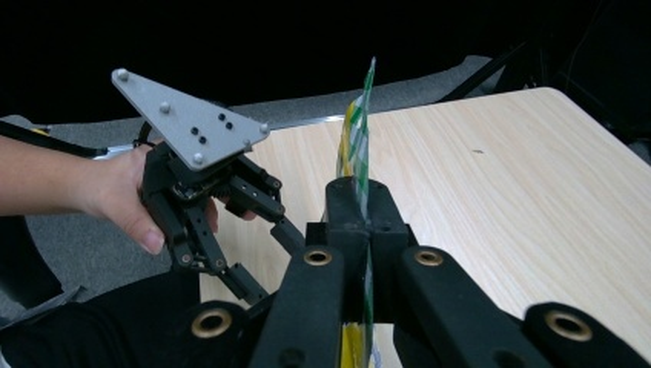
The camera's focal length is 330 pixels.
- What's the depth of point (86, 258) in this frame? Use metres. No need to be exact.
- approximately 1.02 metres
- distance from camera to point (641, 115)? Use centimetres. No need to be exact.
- approximately 124 centimetres
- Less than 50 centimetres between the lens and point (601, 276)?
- yes
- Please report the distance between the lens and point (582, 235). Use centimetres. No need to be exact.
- approximately 38 centimetres
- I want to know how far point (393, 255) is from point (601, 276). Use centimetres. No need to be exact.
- approximately 39 centimetres
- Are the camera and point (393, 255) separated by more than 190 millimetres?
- no
